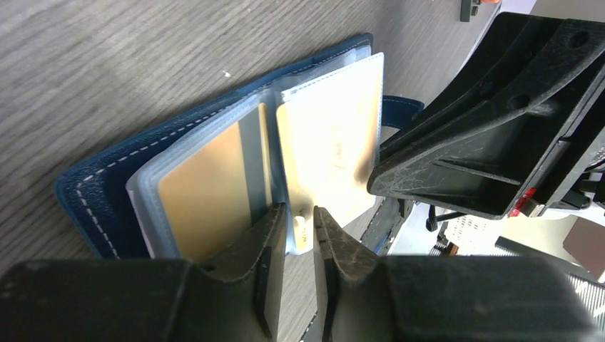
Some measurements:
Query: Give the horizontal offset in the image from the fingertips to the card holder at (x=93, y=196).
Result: left 5.0 cm
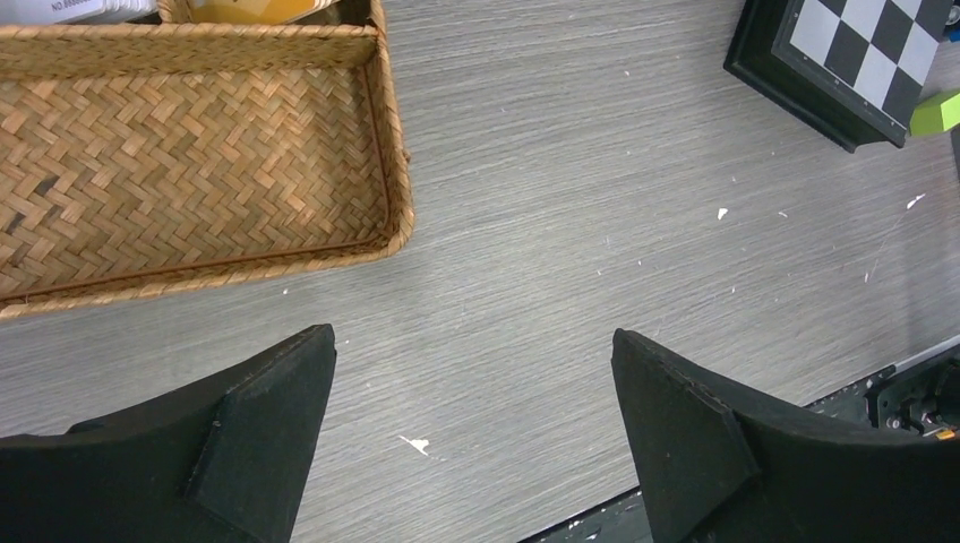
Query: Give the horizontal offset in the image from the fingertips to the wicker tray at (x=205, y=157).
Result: left 13.9 cm
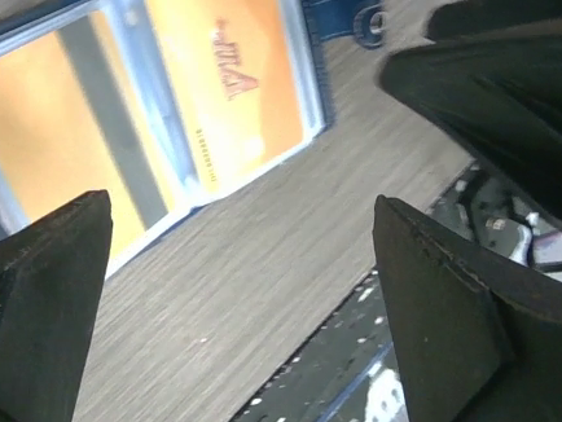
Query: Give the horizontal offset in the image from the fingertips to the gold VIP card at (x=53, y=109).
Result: left 6.1 cm
